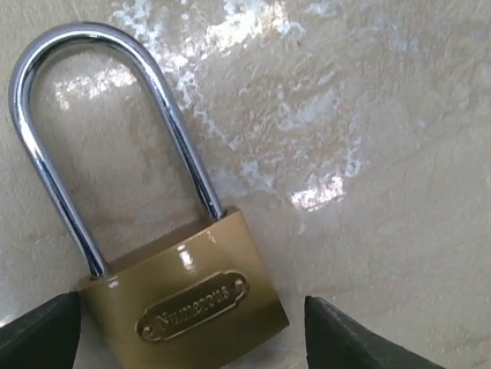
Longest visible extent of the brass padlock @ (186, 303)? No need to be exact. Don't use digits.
one hundred fifteen millimetres
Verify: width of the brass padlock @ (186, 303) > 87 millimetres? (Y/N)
N
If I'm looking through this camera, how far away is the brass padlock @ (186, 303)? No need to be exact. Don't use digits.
one hundred forty-two millimetres
